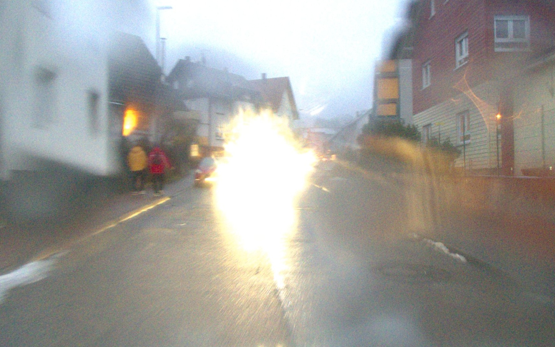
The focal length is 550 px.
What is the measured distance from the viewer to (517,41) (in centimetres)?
1810

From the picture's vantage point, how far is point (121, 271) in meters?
7.39

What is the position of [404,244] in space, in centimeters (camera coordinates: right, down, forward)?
(232, 123, 1011)

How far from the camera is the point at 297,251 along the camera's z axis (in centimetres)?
912

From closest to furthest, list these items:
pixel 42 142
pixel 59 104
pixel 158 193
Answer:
1. pixel 42 142
2. pixel 59 104
3. pixel 158 193

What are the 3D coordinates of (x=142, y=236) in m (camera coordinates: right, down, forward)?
(-2.56, 1.13, 10.54)

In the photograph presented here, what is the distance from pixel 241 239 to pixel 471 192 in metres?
6.98

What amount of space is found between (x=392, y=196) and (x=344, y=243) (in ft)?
33.8

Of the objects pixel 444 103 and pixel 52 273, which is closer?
pixel 52 273

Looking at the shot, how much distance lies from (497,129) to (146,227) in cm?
1195

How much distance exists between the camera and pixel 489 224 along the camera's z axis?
476 inches

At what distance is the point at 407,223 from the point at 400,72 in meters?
25.1

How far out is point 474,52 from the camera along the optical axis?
18594mm

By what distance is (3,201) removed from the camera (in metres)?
11.1

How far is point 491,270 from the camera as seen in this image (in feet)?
26.3

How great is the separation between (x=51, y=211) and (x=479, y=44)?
1430 centimetres

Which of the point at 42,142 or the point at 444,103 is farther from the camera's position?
the point at 444,103

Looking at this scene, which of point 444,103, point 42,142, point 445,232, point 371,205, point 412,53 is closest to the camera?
point 445,232

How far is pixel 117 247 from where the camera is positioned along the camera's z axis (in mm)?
9341

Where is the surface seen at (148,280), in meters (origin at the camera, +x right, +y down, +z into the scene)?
(-1.60, 1.26, 6.92)

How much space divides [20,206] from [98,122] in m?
5.60

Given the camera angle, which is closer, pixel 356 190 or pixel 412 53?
pixel 356 190

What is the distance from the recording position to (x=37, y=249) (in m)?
8.36
